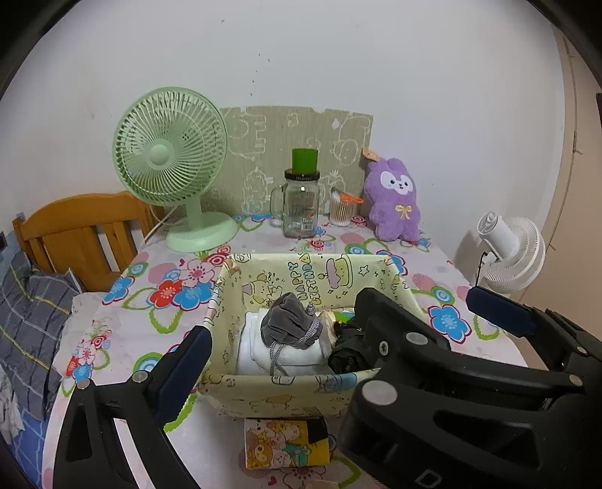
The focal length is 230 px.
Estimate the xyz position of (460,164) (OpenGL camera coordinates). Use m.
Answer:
(0.501, 0.314, -0.564)

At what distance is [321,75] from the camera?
415 mm

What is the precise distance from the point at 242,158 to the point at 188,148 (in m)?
0.240

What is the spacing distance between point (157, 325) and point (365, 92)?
0.651 meters

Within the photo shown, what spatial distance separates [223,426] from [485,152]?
3.130 feet

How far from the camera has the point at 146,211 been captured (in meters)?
0.508

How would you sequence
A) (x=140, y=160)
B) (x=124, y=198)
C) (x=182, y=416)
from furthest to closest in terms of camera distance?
(x=124, y=198) > (x=140, y=160) > (x=182, y=416)

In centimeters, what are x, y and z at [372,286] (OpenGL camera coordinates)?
(8.8, -3.0, -28.5)

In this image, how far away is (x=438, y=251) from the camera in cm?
49.0

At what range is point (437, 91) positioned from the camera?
43.3 cm

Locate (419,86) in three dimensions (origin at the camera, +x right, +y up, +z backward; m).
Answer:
(0.312, 0.476, -0.428)

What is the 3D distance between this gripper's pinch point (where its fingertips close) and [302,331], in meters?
0.091

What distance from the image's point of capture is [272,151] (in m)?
0.518

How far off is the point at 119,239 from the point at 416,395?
787 mm

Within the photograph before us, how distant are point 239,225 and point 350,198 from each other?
268 millimetres

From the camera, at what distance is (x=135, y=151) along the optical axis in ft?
0.885

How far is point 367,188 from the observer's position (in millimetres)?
525

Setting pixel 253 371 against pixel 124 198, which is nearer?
pixel 253 371

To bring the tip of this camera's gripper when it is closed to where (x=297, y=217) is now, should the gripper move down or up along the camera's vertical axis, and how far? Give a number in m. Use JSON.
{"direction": "up", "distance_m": 0.126}

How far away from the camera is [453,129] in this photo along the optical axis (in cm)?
49.9

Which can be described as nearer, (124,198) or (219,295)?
(219,295)

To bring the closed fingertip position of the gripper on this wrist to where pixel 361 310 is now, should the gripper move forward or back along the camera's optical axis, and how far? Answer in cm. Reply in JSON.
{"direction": "back", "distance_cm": 2.9}

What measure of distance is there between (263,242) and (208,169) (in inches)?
7.62

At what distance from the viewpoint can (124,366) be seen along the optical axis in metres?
0.210

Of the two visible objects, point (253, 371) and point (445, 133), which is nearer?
point (253, 371)

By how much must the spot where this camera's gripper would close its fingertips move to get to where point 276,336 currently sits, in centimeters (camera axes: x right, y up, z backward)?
(-2.6, -3.6, -8.3)

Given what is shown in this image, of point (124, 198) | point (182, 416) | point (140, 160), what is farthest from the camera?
point (124, 198)
